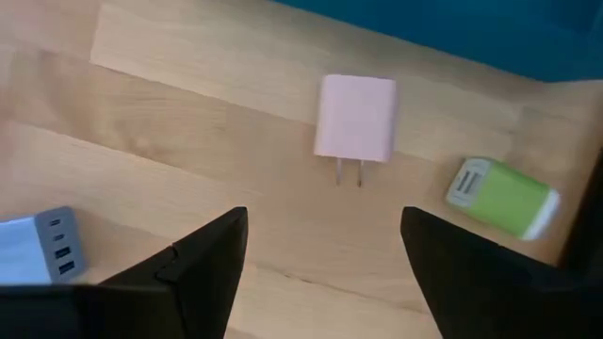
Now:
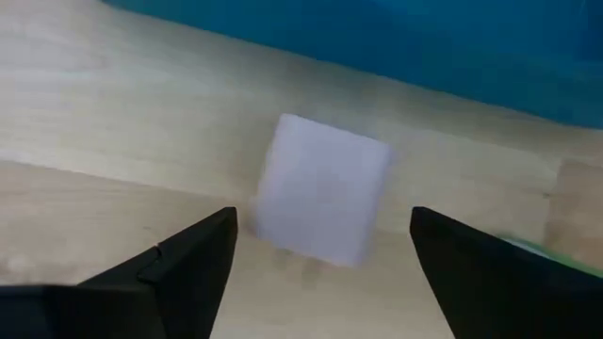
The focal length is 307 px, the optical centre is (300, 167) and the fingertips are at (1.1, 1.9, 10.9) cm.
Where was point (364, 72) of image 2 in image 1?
[383, 35]
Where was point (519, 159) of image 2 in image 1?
[489, 104]
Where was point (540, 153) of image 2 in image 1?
[506, 100]
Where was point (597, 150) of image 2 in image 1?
[553, 101]
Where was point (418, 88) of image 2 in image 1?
[421, 48]
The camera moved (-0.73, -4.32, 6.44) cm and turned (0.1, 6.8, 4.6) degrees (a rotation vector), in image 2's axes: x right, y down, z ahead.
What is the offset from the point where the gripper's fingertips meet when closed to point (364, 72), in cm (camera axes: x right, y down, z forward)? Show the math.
In image 1: (383, 35)
Lens distortion: small
With the camera's turn undone = (383, 35) rotated by (-0.1, -6.8, -4.6) degrees = (334, 34)
Shift in y = 34 - 72 = -38 px
Pixels from centre = 34 - 167 = -133 px
Depth = (focal length * move down - pixels from centre * move ahead) / shift = (307 * (-4.32) - (-133) * 6.44) / (-38) = (-1326.24 - (-856.52)) / (-38) = -469.72 / (-38) = 12.4 cm
Right of the camera = (x - centre x) * depth / focal length = (364 - 300) * 12.4 / 307 = 2.6 cm
Down from the camera = (y - centre y) * depth / focal length = (72 - 167) * 12.4 / 307 = -3.8 cm
Offset = (right, down, depth) - fingertips = (2.6, -3.8, 12.4) - (1.1, 1.9, 10.9) = (1.5, -5.7, 1.5) cm
Between the fingers? no
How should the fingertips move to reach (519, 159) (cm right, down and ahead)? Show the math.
In image 1: (489, 104)
Lens distortion: small
With the camera's turn undone = (489, 104) rotated by (-0.1, -6.8, -4.6) degrees = (437, 96)
Shift in x = 437 - 519 = -82 px
Pixels from centre = 437 - 300 = 137 px
Depth = (focal length * move right - pixels from centre * move ahead) / shift = (307 * (-0.73) - 137 * 6.44) / (-82) = (-224.11 - 882.28) / (-82) = -1106.39 / (-82) = 13.5 cm
Right of the camera ≈ 9.8 cm
Down from the camera ≈ -0.4 cm
Offset = (right, down, depth) - fingertips = (9.8, -0.4, 13.5) - (1.1, 1.9, 10.9) = (8.7, -2.3, 2.6) cm
Between the fingers? no
